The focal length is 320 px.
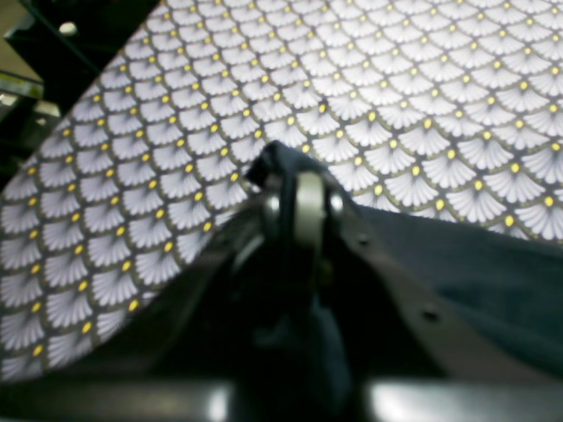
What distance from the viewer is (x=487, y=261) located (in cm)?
15.9

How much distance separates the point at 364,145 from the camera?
8.82 inches

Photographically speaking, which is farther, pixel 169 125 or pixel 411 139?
pixel 169 125

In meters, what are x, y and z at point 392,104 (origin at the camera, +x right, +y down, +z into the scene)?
(0.084, -0.080, 0.237)

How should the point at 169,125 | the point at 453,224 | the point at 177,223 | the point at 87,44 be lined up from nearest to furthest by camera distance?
1. the point at 453,224
2. the point at 177,223
3. the point at 169,125
4. the point at 87,44

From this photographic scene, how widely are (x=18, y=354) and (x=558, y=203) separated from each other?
332mm

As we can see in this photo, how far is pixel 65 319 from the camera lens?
0.20 meters

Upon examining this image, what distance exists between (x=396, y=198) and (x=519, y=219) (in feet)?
0.23

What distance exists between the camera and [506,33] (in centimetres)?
25.6

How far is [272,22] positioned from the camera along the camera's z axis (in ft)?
1.02

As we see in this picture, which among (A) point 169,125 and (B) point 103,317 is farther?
(A) point 169,125

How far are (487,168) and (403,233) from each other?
78mm

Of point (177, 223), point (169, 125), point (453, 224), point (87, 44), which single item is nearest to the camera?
point (453, 224)

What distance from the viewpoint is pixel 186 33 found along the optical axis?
0.32 metres

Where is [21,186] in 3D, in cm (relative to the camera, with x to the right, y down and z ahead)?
(-19.8, -1.9, 25.0)

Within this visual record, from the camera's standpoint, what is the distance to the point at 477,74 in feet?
0.78

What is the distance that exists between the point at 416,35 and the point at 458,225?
18.4 centimetres

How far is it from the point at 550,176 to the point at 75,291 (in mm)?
307

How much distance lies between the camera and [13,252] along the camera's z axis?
22.4cm

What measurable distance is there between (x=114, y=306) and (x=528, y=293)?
8.95 inches

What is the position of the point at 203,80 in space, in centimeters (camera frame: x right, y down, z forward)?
(-6.8, -11.5, 28.5)

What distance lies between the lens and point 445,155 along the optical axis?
209 mm
